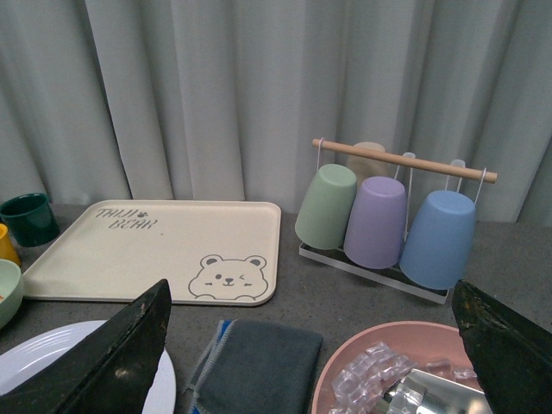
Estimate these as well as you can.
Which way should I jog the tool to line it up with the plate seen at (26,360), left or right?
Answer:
Looks like left.
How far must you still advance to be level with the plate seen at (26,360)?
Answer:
0.175 metres more.
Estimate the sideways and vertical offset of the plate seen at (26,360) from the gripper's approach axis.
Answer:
Move 0.295 metres to the left and 0.274 metres down.
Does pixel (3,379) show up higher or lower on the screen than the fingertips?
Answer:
Pixel (3,379) is lower in the shot.
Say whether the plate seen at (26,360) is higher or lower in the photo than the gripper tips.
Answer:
In the photo, the plate seen at (26,360) appears lower than the gripper tips.
